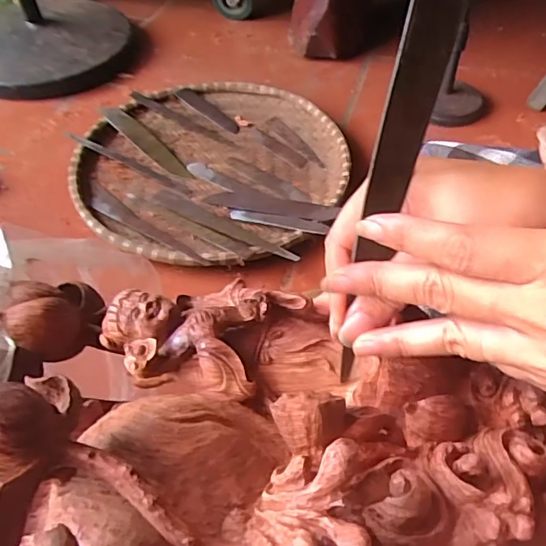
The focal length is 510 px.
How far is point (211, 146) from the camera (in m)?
0.652
